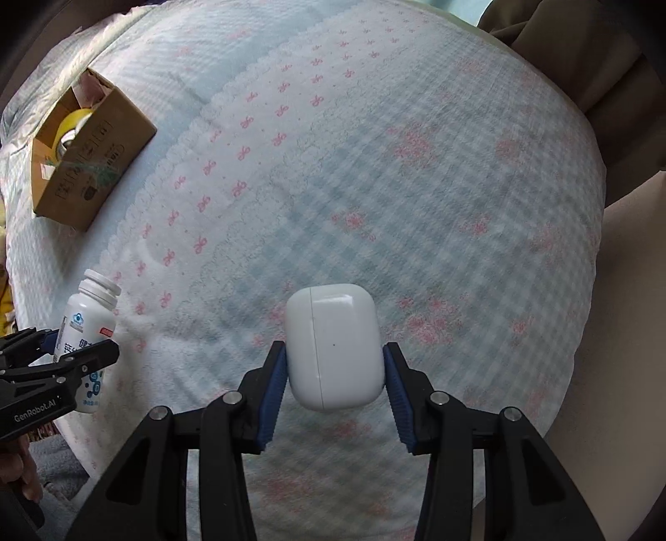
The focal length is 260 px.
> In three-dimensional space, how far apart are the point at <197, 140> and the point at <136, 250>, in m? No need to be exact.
Roughly 0.13 m.
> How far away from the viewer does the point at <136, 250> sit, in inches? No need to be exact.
8 in, roughly.
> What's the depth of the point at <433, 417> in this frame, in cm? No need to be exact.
The depth is 7 cm.
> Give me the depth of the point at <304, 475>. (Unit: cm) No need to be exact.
Somewhere near 17 cm.
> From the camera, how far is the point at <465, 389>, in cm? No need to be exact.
I'd say 18 cm.
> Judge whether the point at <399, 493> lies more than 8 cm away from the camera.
yes
